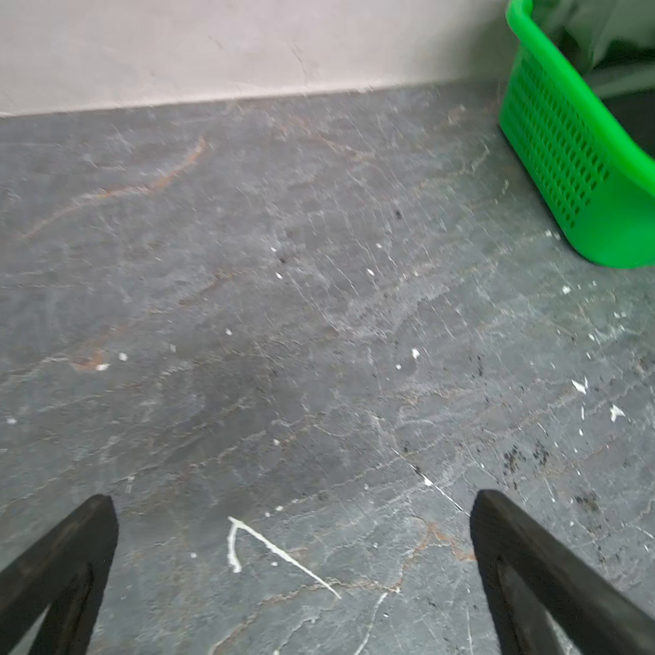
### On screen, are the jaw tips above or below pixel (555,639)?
In the picture, the jaw tips are above pixel (555,639).

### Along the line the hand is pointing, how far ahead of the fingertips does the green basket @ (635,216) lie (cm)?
That'd be 18.2 centimeters.

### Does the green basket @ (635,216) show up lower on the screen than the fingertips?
No.

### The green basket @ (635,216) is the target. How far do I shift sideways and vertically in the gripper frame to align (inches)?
Go 8.9 inches to the right and 1.2 inches up.

